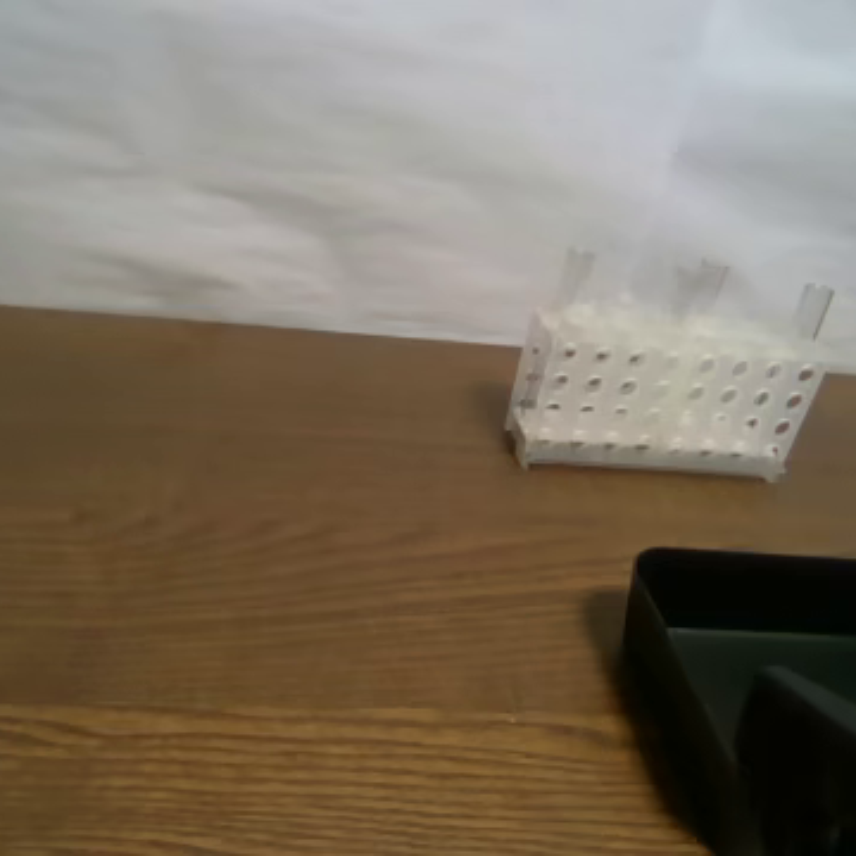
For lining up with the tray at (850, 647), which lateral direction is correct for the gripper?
right
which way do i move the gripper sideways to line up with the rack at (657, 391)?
right
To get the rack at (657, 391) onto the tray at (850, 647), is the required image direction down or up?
down
